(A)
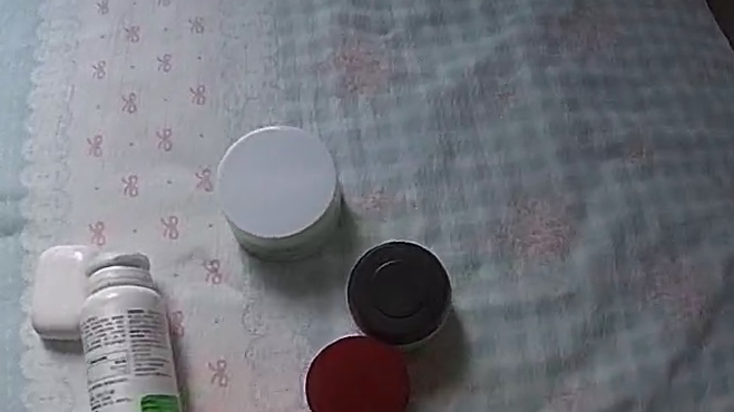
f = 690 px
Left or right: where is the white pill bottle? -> left
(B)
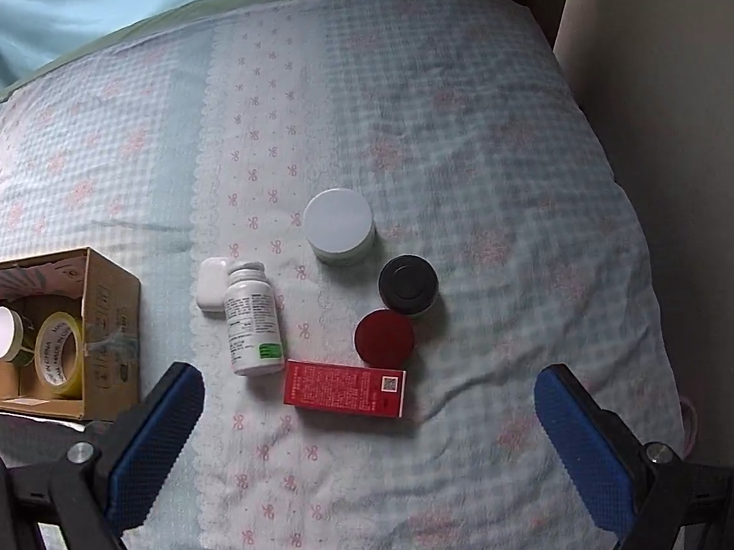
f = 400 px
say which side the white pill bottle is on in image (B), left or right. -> left
